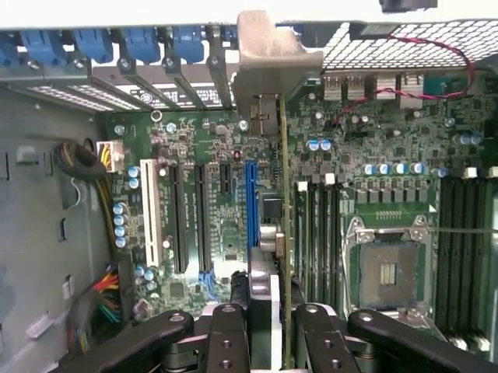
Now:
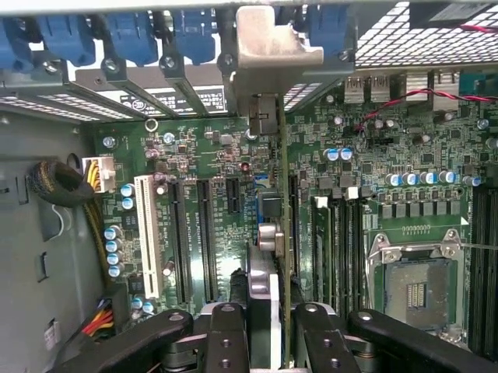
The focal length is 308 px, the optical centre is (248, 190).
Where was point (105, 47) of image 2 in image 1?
[120, 50]
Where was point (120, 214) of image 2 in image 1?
[127, 193]
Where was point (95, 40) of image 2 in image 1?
[113, 44]
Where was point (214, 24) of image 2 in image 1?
[203, 33]
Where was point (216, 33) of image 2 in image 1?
[205, 40]
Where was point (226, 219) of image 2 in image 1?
[219, 200]
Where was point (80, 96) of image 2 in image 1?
[99, 87]
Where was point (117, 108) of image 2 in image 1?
[127, 99]
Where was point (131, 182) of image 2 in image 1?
[138, 165]
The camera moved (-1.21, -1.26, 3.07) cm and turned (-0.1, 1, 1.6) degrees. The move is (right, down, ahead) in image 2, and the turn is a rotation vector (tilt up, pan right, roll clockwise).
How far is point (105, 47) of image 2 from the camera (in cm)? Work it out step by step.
Match in image 1: (120, 50)
Lens distortion: small
Corrected for the turn = (120, 50) rotated by (0.1, -1, -1.6) degrees = (110, 52)
Parallax in x = 110 - 105 = 5 px, too small to triangulate
Depth by eye ≈ 10.3 cm
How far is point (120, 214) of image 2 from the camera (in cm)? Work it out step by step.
Match in image 1: (127, 193)
Lens distortion: small
Corrected for the turn = (127, 193) rotated by (0.1, -1, -1.6) degrees = (121, 196)
Parallax in y = 196 - 214 = -18 px
Pixels from centre = 196 - 190 = 6 px
Depth = (focal length · move down - pixels from centre · move ahead) / parallax = (308 · (-1.26) - 6 · 3.07) / (-18) = (-388.08 - 18.42) / (-18) = -406.5 / (-18) = 22.6 cm
